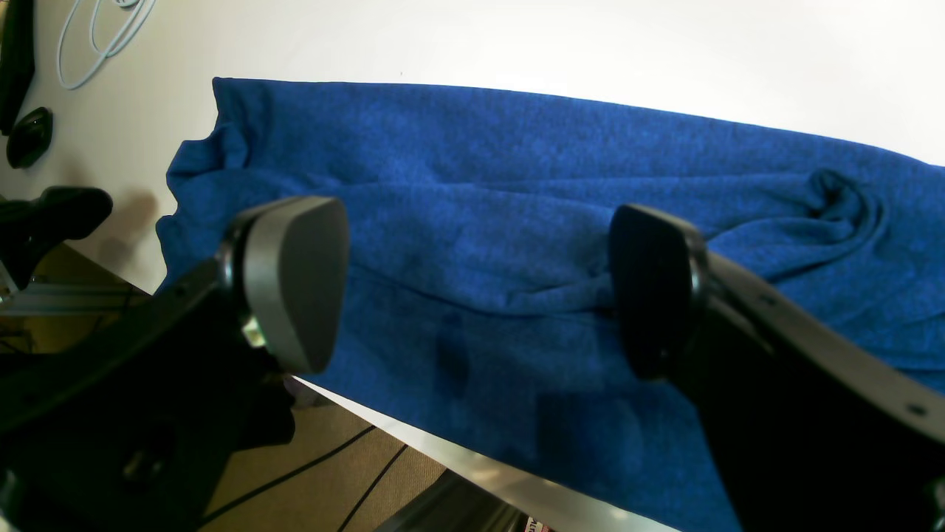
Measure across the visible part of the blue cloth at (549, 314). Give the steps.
Physical size ≈ 21.1 cm
Edge pixels: (525, 469), (584, 100)
Size in pixels = sqrt((584 - 525)^2 + (469 - 100)^2) = 374 px
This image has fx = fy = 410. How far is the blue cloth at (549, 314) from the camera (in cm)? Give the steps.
Distance from the camera = focal length * physical size / size in pixels = 410 * 21.1 / 374 = 23.1 cm
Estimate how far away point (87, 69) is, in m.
0.479
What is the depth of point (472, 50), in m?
0.265
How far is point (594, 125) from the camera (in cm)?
22.1
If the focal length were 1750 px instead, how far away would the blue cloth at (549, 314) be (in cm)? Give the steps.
Distance from the camera = focal length * physical size / size in pixels = 1750 * 21.1 / 374 = 98.7 cm
